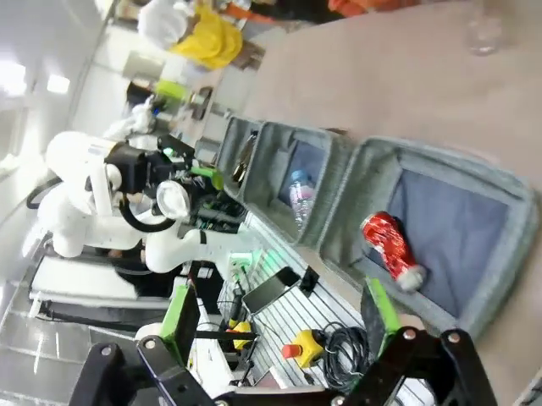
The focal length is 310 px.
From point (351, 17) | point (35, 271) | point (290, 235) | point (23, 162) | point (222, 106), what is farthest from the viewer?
point (35, 271)

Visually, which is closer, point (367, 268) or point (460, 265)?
point (460, 265)

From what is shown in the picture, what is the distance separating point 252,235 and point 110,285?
3.17 metres

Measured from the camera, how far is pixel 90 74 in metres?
4.49

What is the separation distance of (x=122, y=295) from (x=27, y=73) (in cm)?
287.4

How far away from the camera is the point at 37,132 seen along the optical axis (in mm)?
2991

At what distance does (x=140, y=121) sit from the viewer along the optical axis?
2347mm

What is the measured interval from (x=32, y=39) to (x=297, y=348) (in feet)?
11.49

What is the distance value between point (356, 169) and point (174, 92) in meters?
5.60

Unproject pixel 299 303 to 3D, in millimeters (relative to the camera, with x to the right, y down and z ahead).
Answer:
(81, 277, 873)

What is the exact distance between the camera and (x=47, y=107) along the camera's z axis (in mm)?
3102

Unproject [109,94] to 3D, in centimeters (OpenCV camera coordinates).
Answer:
(-297.4, -211.0, 480.4)

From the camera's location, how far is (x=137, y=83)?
16.474 ft

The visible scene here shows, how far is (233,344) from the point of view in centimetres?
103.7

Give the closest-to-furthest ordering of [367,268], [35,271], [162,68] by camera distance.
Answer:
[367,268]
[35,271]
[162,68]

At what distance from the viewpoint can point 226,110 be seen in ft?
7.96

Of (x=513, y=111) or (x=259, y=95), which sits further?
(x=259, y=95)

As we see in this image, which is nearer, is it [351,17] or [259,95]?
[351,17]

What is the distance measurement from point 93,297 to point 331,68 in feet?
12.18

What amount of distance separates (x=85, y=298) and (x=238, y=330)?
309.4cm

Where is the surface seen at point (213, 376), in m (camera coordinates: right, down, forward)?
(-0.214, 0.617, 0.999)

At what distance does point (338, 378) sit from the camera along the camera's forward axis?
64.5 centimetres

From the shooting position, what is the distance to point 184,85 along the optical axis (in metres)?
5.46
